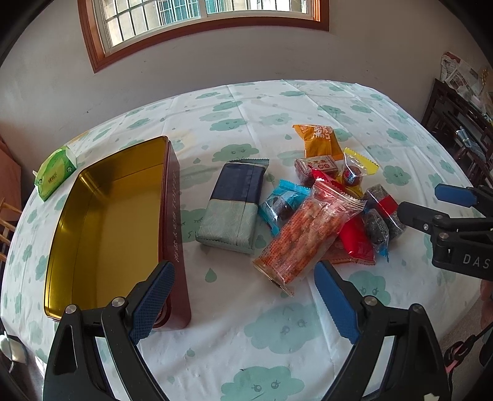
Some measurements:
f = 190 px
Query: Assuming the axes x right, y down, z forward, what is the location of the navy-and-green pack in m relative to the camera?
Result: (-0.012, -0.003, 0.195)
